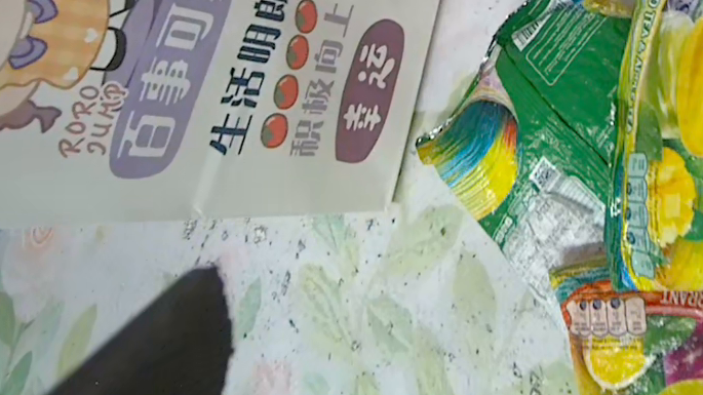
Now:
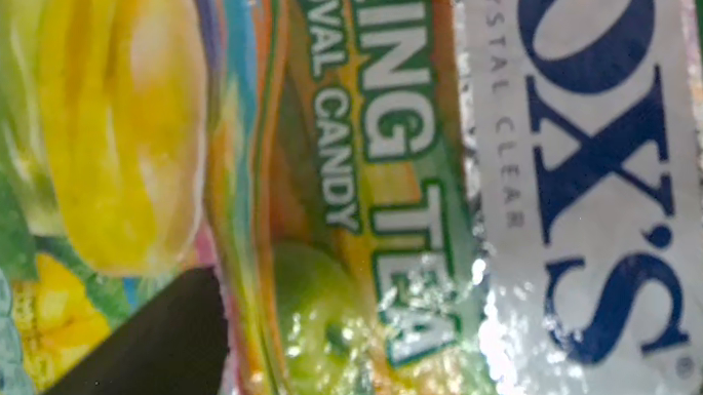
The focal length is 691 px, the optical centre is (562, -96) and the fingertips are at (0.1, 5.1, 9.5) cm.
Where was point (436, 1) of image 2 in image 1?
out of view
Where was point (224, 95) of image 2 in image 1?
out of view
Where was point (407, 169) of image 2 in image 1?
out of view
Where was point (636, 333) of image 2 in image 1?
out of view
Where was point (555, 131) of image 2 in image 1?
out of view
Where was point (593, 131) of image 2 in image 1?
out of view
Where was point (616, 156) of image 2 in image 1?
out of view
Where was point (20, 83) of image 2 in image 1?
[668, 71]
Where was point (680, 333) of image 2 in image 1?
out of view
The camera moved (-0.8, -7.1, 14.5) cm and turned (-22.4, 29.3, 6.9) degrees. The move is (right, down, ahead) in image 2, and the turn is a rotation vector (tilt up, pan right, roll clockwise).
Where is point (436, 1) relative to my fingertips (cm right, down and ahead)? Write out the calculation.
Match in image 1: out of view, so can't triangulate
Depth by eye ≈ 10.1 cm
Right of the camera = (x − centre x) × depth ÷ focal length = (436 − 562) × 10.1 ÷ 691 = -1.8 cm
Down from the camera = (y − centre y) × depth ÷ focal length = (1 − (-96)) × 10.1 ÷ 691 = 1.4 cm
From the fingertips = (right, down, depth) − fingertips = (-1.8, 1.4, 10.1) − (0.1, 5.1, 9.5) = (-1.9, -3.7, 0.6) cm
Between the fingers? no
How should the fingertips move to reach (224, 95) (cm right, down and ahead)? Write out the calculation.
Match in image 1: out of view, so can't triangulate
Depth by eye ≈ 10.5 cm
Right of the camera ≈ -5.1 cm
Down from the camera ≈ 2.7 cm
From the fingertips = (right, down, depth) − fingertips = (-5.1, 2.7, 10.5) − (0.1, 5.1, 9.5) = (-5.2, -2.4, 1.0) cm
Between the fingers? no
